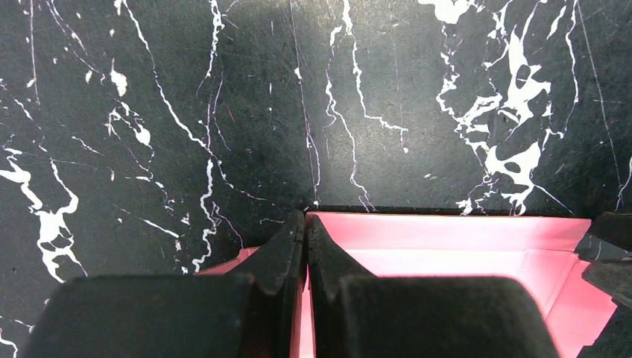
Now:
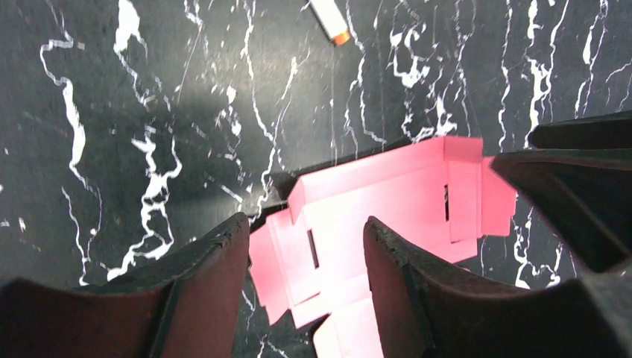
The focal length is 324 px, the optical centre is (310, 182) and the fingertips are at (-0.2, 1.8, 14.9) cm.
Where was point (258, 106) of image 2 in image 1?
[169, 96]
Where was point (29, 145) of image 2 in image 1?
out of view
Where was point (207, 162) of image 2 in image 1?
[113, 190]
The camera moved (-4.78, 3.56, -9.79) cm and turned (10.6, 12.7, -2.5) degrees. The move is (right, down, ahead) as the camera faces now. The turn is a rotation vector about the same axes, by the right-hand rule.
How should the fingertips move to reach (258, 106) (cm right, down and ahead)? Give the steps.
In image 1: (169, 96)
Lens distortion: small
With the camera's turn undone = (169, 96) rotated by (-10.6, -12.7, 2.5) degrees = (83, 143)
Shift in x = 83 - 258 = -175 px
Pixels from centre = 83 - 310 = -227 px
Depth = (focal length · move right - pixels from centre · move ahead) / shift = (324 · (-4.78) - (-227) · (-9.79)) / (-175) = (-1548.72 - 2222.33) / (-175) = -3771.05 / (-175) = 21.5 cm
Right of the camera = (x - centre x) · depth / focal length = (258 - 310) · 21.5 / 324 = -3.5 cm
Down from the camera = (y - centre y) · depth / focal length = (106 - 182) · 21.5 / 324 = -5.0 cm
Offset = (right, down, depth) - fingertips = (-3.5, -5.0, 21.5) - (-0.2, 1.8, 14.9) = (-3.3, -6.8, 6.6) cm
Between the fingers? no
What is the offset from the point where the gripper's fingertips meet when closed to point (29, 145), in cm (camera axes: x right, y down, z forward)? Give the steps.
In image 1: out of view, so can't triangulate
Estimated depth ≈ 18.2 cm
Right of the camera ≈ -16.1 cm
Down from the camera ≈ -2.1 cm
Offset = (right, down, depth) - fingertips = (-16.1, -2.1, 18.2) - (-0.2, 1.8, 14.9) = (-15.9, -3.9, 3.3) cm
Between the fingers? no
